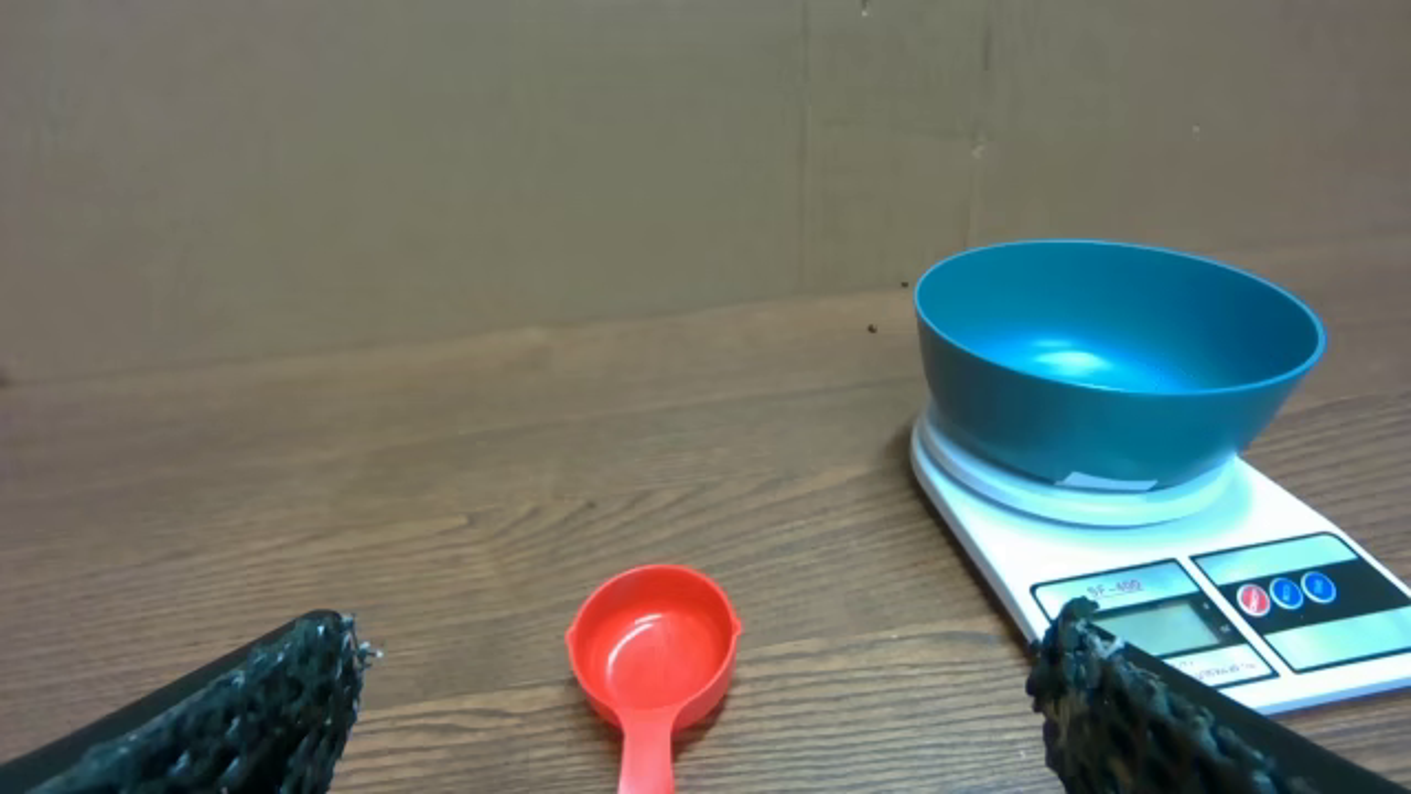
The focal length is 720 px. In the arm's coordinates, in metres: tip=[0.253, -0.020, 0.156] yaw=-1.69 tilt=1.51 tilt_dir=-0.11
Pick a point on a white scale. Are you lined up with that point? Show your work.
White scale: at (1226, 581)
Where the gripper would land if it went straight down: below the picture
Gap right in the picture ≈ 0.204 m
Gap up in the picture ≈ 0.149 m
Picture right, in the arm's axes = (cos(yaw), sin(yaw)) = (cos(-1.69), sin(-1.69)) = (-0.119, -0.993)
Picture up, in the arm's axes = (-sin(yaw), cos(yaw)) = (0.993, -0.119)
Move = gap right × picture right + gap up × picture up = 0.204 × (-0.119, -0.993) + 0.149 × (0.993, -0.119) = (0.124, -0.220) m
New position = tip + move = (0.253, -0.020) + (0.124, -0.220) = (0.377, -0.240) m
Distance to move = √(0.124² + (-0.220)²) = 0.253 m
Lined up (within 0.02 m)? 0.253 ≥ 0.02, so no
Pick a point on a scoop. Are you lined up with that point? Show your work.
Scoop: at (653, 631)
Where the gripper would land if it went straight down: below the picture
Gap right in the picture ≈ -0.031 m
Gap up in the picture ≈ 0.143 m
Picture right, in the arm's axes = (cos(yaw), sin(yaw)) = (cos(-1.69), sin(-1.69)) = (-0.119, -0.993)
Picture up, in the arm's axes = (-sin(yaw), cos(yaw)) = (0.993, -0.119)
Move = gap right × picture right + gap up × picture up = -0.031 × (-0.119, -0.993) + 0.143 × (0.993, -0.119) = (0.146, 0.014) m
New position = tip + move = (0.253, -0.020) + (0.146, 0.014) = (0.399, -0.006) m
Distance to move = √(0.146² + 0.014²) = 0.147 m
Lined up (within 0.02 m)? 0.147 ≥ 0.02, so no
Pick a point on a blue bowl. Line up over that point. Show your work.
Blue bowl: at (1118, 356)
Where the gripper would land if it went straight down: below the picture
Gap right in the picture ≈ 0.219 m
Gap up in the picture ≈ 0.288 m
Picture right, in the arm's axes = (cos(yaw), sin(yaw)) = (cos(-1.69), sin(-1.69)) = (-0.119, -0.993)
Picture up, in the arm's axes = (-sin(yaw), cos(yaw)) = (0.993, -0.119)
Move = gap right × picture right + gap up × picture up = 0.219 × (-0.119, -0.993) + 0.288 × (0.993, -0.119) = (0.260, -0.252) m
New position = tip + move = (0.253, -0.020) + (0.260, -0.252) = (0.513, -0.272) m
Distance to move = √(0.260² + (-0.252)²) = 0.362 m
Lined up before the move (within 0.02 m)? 0.362 ≥ 0.02, so no
